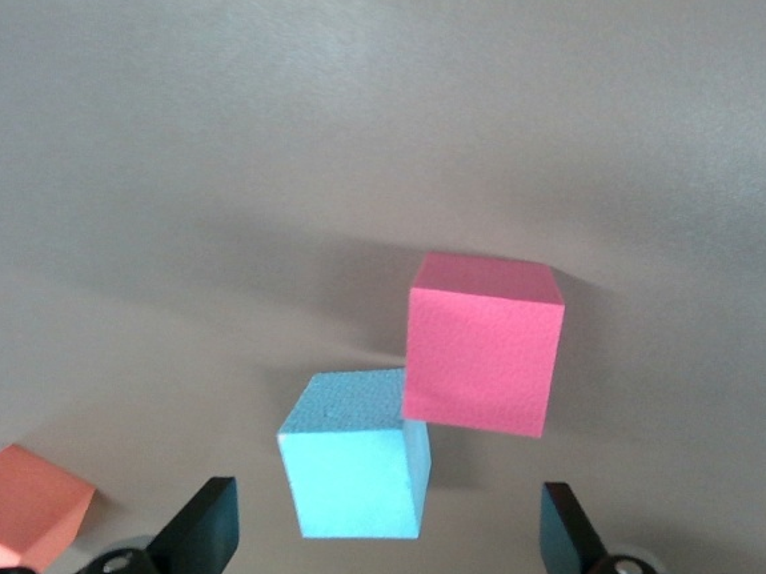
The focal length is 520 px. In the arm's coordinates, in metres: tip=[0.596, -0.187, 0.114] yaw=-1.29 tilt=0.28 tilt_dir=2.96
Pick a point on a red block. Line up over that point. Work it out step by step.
Red block: at (482, 344)
Going straight down, the gripper lands at: (415, 412)
Offset right in the picture ≈ 0.027 m
Offset up in the picture ≈ 0.033 m
Picture right, in the arm's axes = (cos(yaw), sin(yaw)) = (cos(-1.29), sin(-1.29)) = (0.277, -0.961)
Picture up, in the arm's axes = (-sin(yaw), cos(yaw)) = (0.961, 0.277)
Move = offset right × picture right + offset up × picture up = 0.027 × (0.277, -0.961) + 0.033 × (0.961, 0.277) = (0.039, -0.017) m
New position = tip + move = (0.596, -0.187) + (0.039, -0.017) = (0.635, -0.204) m
Distance to move = √(0.039² + (-0.017)²) = 0.043 m
Lined up already (within 0.02 m)? 0.043 ≥ 0.02, so no
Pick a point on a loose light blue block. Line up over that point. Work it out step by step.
Loose light blue block: at (356, 456)
Going straight down, the gripper lands at: (415, 412)
Offset right in the picture ≈ -0.028 m
Offset up in the picture ≈ -0.025 m
Picture right, in the arm's axes = (cos(yaw), sin(yaw)) = (cos(-1.29), sin(-1.29)) = (0.277, -0.961)
Picture up, in the arm's axes = (-sin(yaw), cos(yaw)) = (0.961, 0.277)
Move = offset right × picture right + offset up × picture up = -0.028 × (0.277, -0.961) + (-0.025) × (0.961, 0.277) = (-0.032, 0.020) m
New position = tip + move = (0.596, -0.187) + (-0.032, 0.020) = (0.564, -0.167) m
Distance to move = √((-0.032)² + 0.020²) = 0.038 m
Lined up already (within 0.02 m)? 0.038 ≥ 0.02, so no
